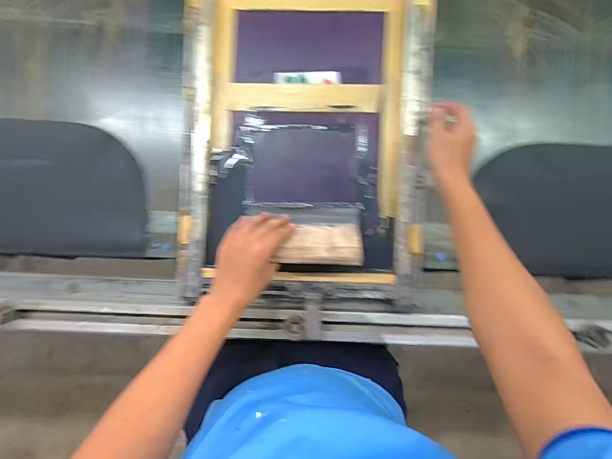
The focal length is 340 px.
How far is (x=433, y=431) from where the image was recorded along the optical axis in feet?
3.942

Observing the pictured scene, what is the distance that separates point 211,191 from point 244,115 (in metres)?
0.142

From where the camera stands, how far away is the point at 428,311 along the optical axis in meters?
0.609

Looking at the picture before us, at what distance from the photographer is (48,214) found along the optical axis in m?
0.572

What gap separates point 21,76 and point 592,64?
37.89 inches

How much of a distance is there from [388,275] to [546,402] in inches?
11.06

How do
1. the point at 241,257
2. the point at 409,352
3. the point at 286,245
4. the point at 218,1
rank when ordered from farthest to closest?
the point at 409,352, the point at 218,1, the point at 286,245, the point at 241,257

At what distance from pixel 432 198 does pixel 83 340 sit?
1397 millimetres

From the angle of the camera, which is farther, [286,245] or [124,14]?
[124,14]

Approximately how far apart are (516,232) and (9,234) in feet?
4.147

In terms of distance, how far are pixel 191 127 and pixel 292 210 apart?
21.8 cm

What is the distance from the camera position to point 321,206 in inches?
22.52

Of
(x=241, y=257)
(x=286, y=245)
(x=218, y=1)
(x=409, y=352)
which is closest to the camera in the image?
(x=241, y=257)

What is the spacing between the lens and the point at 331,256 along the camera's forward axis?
49.3 cm

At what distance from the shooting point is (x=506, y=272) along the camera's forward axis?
36.3cm

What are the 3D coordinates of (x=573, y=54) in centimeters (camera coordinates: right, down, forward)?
(45.4, -29.7, 57.2)

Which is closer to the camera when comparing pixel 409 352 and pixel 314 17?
pixel 314 17

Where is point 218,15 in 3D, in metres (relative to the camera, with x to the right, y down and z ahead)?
(-0.144, -0.351, 0.553)

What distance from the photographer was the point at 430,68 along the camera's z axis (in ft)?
1.755

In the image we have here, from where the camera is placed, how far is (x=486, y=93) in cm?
58.3

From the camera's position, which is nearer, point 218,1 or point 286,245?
point 286,245

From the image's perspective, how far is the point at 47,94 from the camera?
57.9cm

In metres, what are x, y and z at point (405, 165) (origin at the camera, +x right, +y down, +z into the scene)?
(0.162, -0.105, 0.549)
